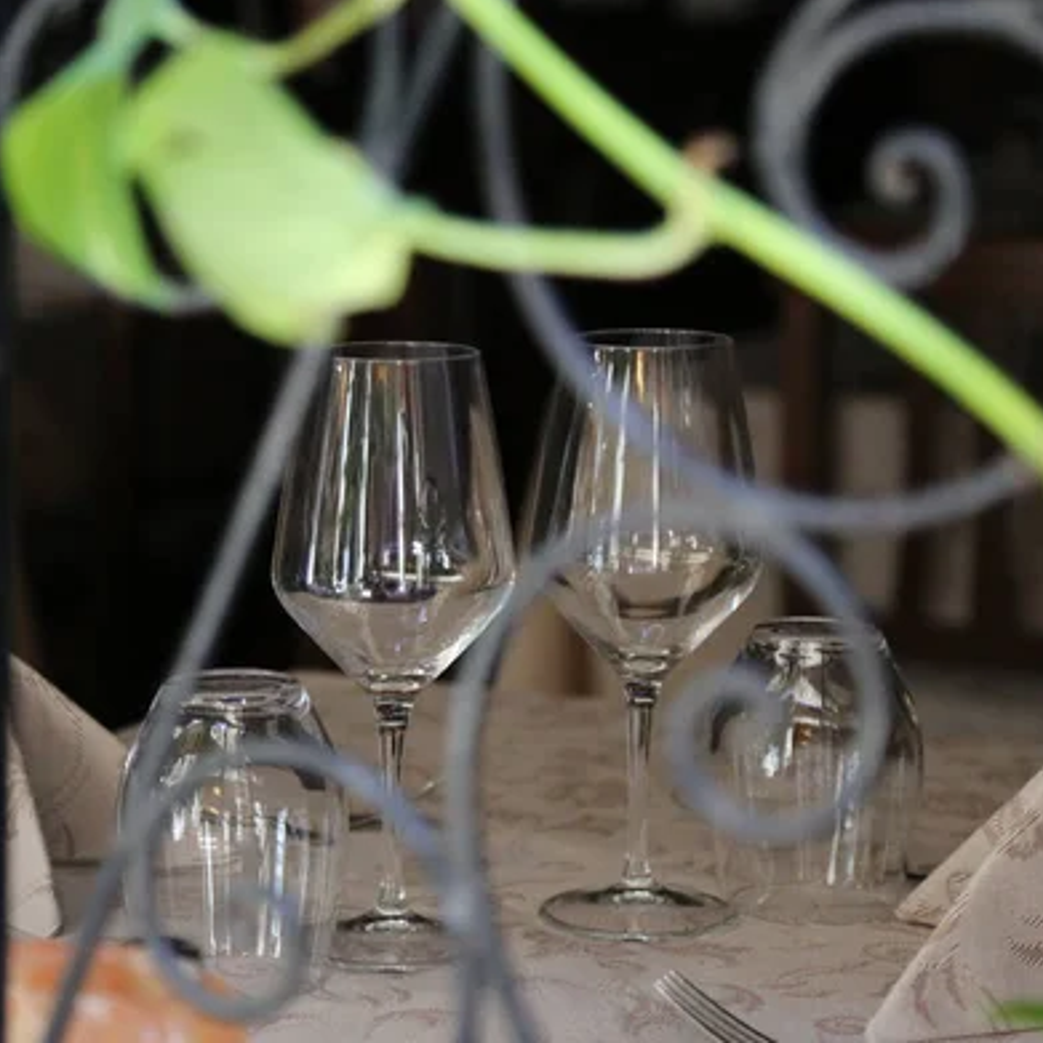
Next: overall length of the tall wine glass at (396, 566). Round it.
about 0.2 m
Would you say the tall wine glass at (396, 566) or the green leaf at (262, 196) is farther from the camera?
the tall wine glass
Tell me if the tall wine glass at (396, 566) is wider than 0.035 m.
yes
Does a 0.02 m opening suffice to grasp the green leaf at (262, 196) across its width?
no
